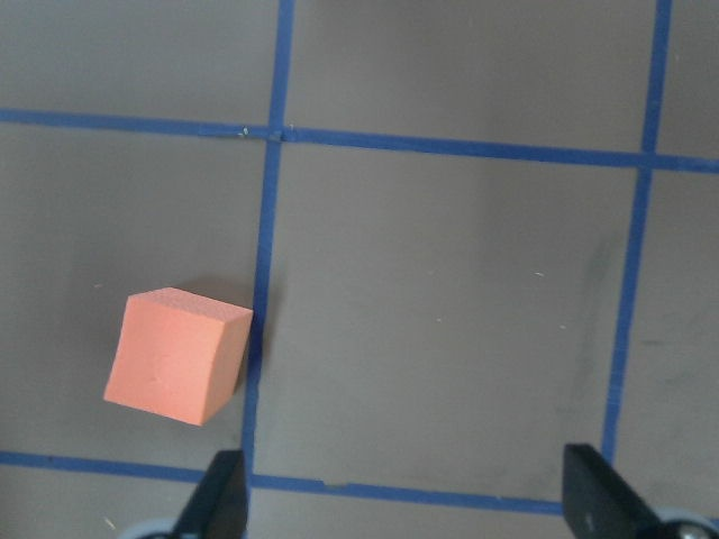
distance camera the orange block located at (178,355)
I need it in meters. 0.293 m
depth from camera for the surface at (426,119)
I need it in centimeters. 34.0 cm
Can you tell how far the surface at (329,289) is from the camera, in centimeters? 35.0 cm
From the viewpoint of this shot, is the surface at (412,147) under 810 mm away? yes
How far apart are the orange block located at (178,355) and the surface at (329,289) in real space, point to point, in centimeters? 10.6 cm
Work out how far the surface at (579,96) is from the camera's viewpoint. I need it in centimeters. 33.5 cm
